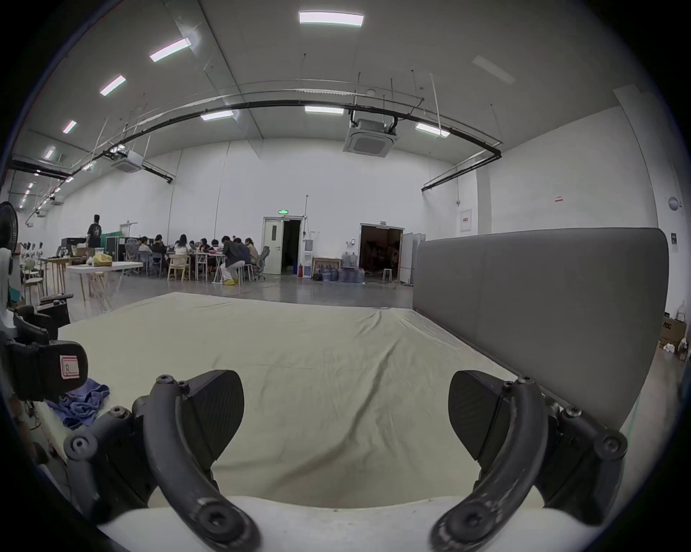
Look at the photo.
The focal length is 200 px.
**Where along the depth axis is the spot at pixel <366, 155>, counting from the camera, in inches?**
Along the camera's viewing axis, the spot at pixel <366, 155> is 271.4 in out.

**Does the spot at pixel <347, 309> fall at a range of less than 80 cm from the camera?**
nope

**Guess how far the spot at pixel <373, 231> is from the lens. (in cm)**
The spot at pixel <373, 231> appears at a camera distance of 759.5 cm.

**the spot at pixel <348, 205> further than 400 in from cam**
nope

